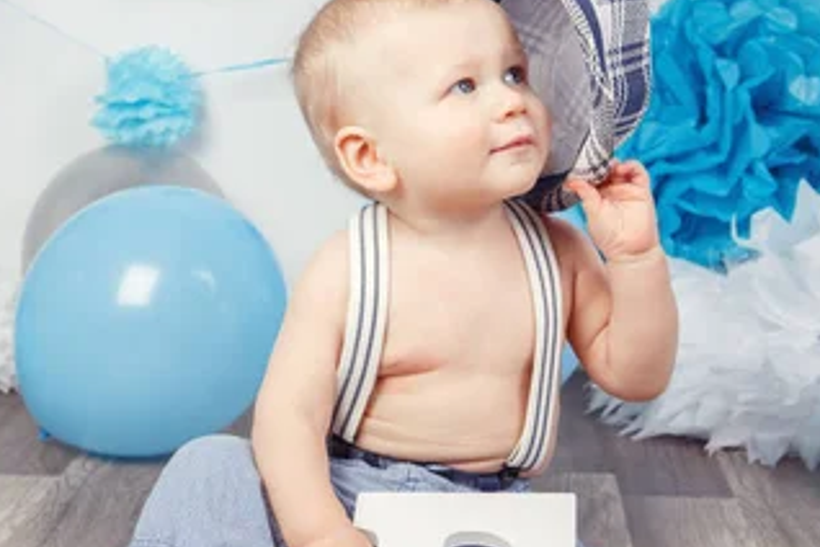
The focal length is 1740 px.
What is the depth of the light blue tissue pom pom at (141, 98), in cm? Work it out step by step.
Edges: (95, 100), (203, 99)
Actual size ≈ 15.6 cm
Apparent size = √((203 - 95)² + (100 - 99)²) = 108 px
Depth = focal length · actual size / apparent size = 1740 · 15.6 / 108 = 251.3 cm
